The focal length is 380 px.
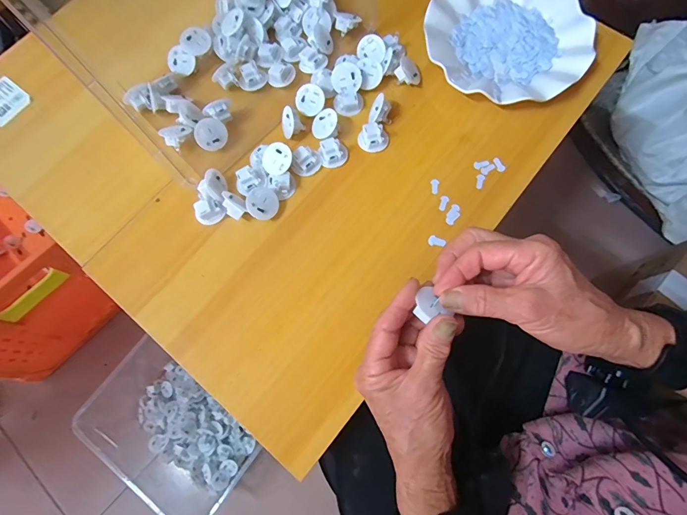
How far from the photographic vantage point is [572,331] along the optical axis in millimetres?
258

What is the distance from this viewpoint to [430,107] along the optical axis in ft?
1.415

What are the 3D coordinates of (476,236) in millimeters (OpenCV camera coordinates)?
(107, -17, 306)

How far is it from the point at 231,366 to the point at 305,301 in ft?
0.297

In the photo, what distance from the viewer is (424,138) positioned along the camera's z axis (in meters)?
0.420

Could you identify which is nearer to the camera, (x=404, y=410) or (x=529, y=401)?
(x=404, y=410)

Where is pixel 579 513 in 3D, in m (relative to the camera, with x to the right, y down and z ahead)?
(0.177, 0.192, 0.285)

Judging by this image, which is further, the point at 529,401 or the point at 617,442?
the point at 529,401

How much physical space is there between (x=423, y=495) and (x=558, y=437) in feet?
0.512

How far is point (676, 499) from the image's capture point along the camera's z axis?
0.266 metres

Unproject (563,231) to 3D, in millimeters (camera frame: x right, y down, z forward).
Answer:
(532, -63, 920)

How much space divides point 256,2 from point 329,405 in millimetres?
439

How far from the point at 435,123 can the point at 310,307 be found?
24.7cm

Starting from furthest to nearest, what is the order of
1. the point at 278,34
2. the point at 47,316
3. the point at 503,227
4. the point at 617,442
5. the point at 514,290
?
the point at 503,227, the point at 47,316, the point at 278,34, the point at 617,442, the point at 514,290

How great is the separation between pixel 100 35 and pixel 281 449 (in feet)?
1.600

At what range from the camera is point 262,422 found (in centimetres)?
33.8

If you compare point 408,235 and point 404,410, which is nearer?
point 404,410

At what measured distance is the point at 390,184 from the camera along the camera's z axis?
40.3cm

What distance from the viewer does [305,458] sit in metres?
0.330

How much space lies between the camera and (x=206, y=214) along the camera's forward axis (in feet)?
1.269

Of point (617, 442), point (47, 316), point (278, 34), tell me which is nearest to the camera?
point (617, 442)

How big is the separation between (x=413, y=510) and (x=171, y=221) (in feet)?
1.129

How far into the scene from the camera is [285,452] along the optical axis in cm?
33.0
